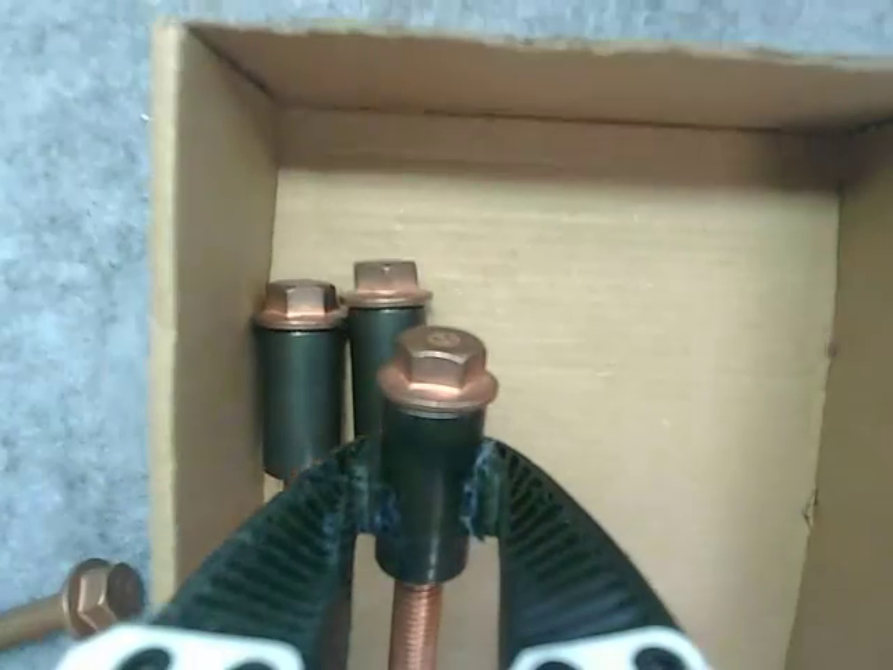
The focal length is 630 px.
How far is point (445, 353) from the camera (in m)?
0.10
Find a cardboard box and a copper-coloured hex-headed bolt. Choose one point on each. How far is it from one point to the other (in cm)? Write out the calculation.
Cardboard box: at (656, 224), depth ≈ 15.6 cm
Copper-coloured hex-headed bolt: at (296, 303), depth ≈ 13.7 cm
Difference across the image ≈ 8.7 cm
Depth difference = 15.6 - 13.7 = 1.9 cm
Straight-line distance = √(difference across the image² + depth difference²) = √(8.7² + 1.9²) = 8.9 cm
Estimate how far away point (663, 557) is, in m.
0.17
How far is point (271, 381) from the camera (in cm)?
14.0
